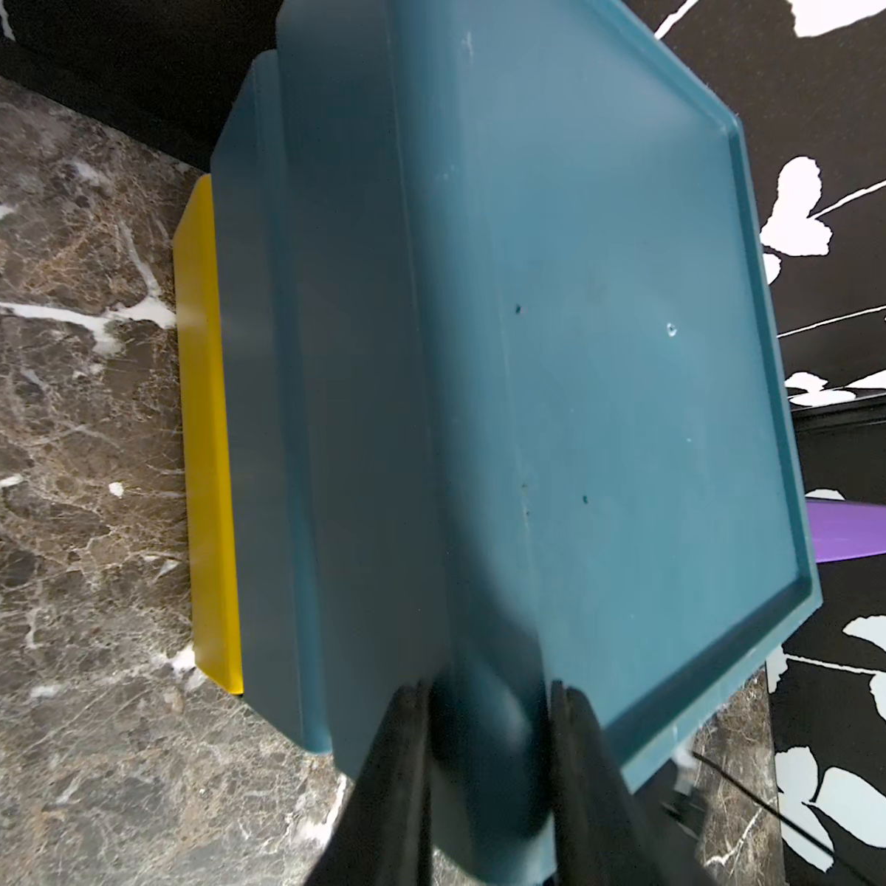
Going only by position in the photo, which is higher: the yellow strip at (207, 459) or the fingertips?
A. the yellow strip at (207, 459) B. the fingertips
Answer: A. the yellow strip at (207, 459)
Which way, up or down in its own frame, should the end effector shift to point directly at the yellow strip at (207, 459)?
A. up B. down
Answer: B. down
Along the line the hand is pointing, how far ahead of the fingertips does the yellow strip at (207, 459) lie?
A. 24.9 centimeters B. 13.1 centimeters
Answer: B. 13.1 centimeters
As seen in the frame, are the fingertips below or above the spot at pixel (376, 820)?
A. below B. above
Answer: B. above
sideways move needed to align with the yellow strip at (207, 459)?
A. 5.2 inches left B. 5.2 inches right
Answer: A. 5.2 inches left
